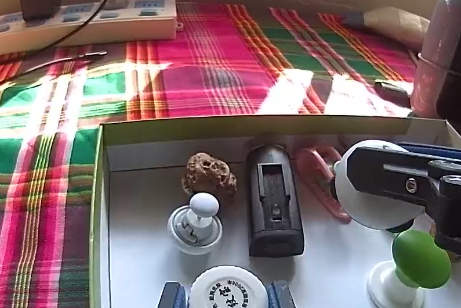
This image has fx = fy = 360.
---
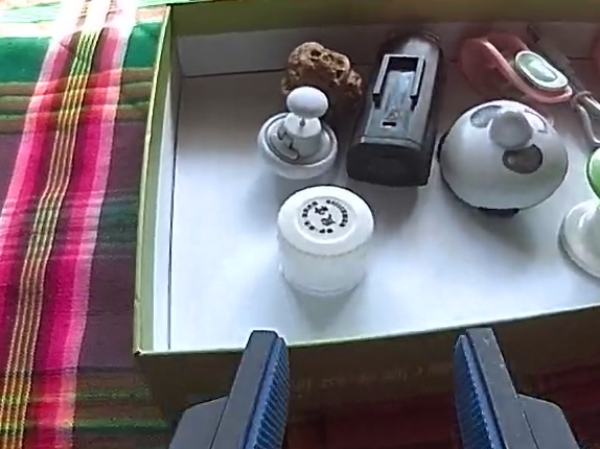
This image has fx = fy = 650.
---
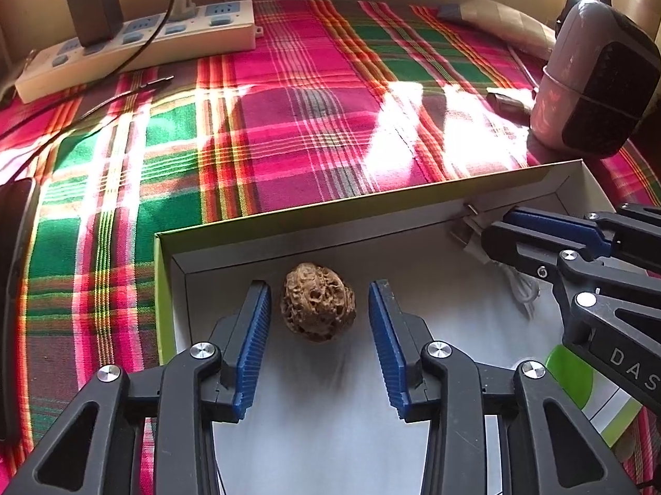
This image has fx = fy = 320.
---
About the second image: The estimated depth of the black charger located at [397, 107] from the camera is 213 mm.
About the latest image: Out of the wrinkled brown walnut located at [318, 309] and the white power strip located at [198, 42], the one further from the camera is the white power strip.
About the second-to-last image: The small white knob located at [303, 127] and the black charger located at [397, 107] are 33 mm apart.
